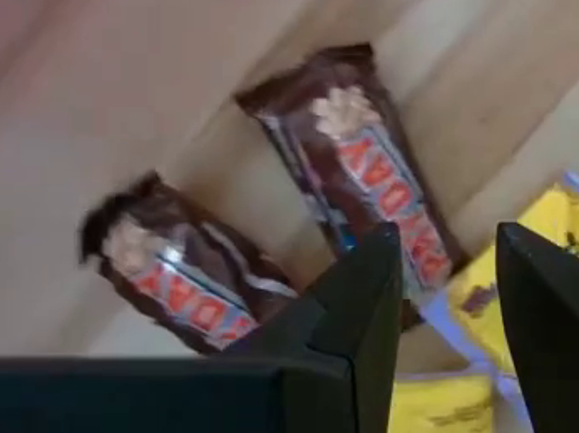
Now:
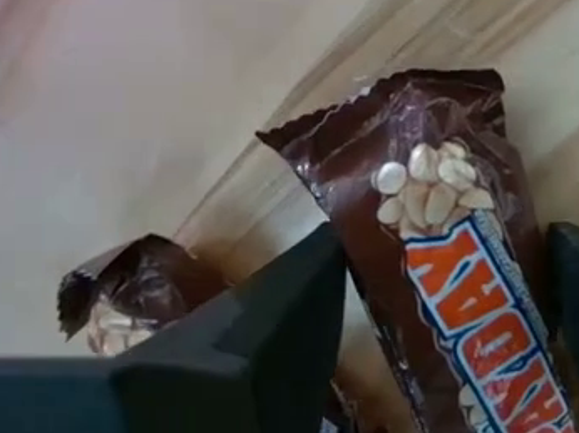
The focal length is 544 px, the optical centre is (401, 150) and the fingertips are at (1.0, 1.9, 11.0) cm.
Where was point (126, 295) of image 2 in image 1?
[142, 212]
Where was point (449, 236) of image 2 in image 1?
[360, 137]
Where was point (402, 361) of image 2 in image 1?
[333, 213]
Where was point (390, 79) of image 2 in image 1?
[314, 53]
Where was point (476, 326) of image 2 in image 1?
[382, 187]
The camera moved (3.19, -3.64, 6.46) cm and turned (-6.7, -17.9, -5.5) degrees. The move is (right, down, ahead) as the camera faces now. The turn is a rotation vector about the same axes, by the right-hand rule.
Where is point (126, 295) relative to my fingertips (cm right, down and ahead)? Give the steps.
In image 1: (142, 212)
Lens distortion: small
With the camera's turn undone = (142, 212) rotated by (6.7, 17.9, 5.5) degrees = (328, 130)
Parallax in x = 328 - 126 = 202 px
Pixels from centre = 328 - 401 = -73 px
Depth = (focal length * move right - pixels from centre * move ahead) / parallax = (544 * 3.19 - (-73) * 6.46) / 202 = (1735.36 - (-471.58)) / 202 = 2206.94 / 202 = 10.9 cm
Right of the camera = (x - centre x) * depth / focal length = (126 - 401) * 10.9 / 544 = -5.5 cm
Down from the camera = (y - centre y) * depth / focal length = (295 - 150) * 10.9 / 544 = 2.9 cm
Offset = (right, down, depth) - fingertips = (-5.5, 2.9, 10.9) - (1.0, 1.9, 11.0) = (-6.5, 1.0, -0.1) cm
If I closed now, would that point be between the fingertips? no
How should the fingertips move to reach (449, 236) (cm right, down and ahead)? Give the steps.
In image 1: (360, 137)
Lens distortion: small
With the camera's turn undone = (360, 137) rotated by (6.7, 17.9, 5.5) degrees = (538, 76)
Parallax in y = 76 - 236 = -160 px
Pixels from centre = 76 - 150 = -74 px
Depth = (focal length * move down - pixels from centre * move ahead) / parallax = (544 * (-3.64) - (-74) * 6.46) / (-160) = (-1980.16 - (-478.04)) / (-160) = -1502.12 / (-160) = 9.4 cm
Right of the camera = (x - centre x) * depth / focal length = (449 - 401) * 9.4 / 544 = 0.8 cm
Down from the camera = (y - centre y) * depth / focal length = (236 - 150) * 9.4 / 544 = 1.5 cm
Offset = (right, down, depth) - fingertips = (0.8, 1.5, 9.4) - (1.0, 1.9, 11.0) = (-0.2, -0.4, -1.6) cm
If I closed now, would that point be between the fingertips? yes
